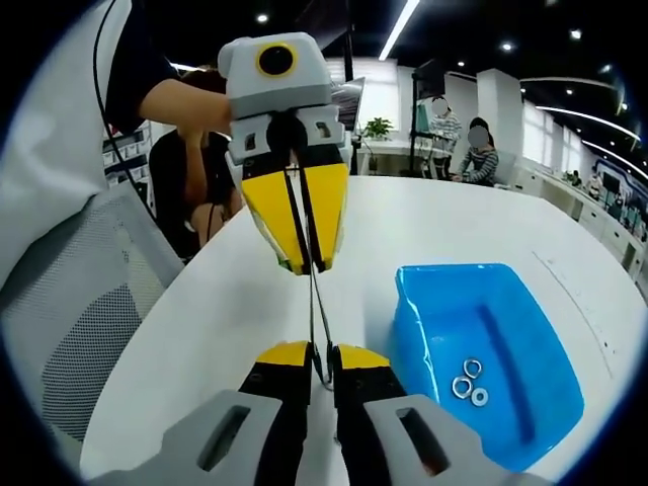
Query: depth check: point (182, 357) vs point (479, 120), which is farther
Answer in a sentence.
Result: Given point (182, 357) and point (479, 120), the farther one from the lens is point (479, 120).
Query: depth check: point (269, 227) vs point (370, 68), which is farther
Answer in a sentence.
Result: Given point (269, 227) and point (370, 68), the farther one from the lens is point (370, 68).
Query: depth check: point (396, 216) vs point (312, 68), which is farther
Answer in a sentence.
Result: Given point (396, 216) and point (312, 68), the farther one from the lens is point (396, 216).
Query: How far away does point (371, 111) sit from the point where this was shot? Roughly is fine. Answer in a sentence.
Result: The picture puts point (371, 111) at a depth of 350 centimeters.
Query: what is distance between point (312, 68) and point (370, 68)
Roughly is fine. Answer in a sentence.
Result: The distance of point (312, 68) from point (370, 68) is about 456 centimeters.
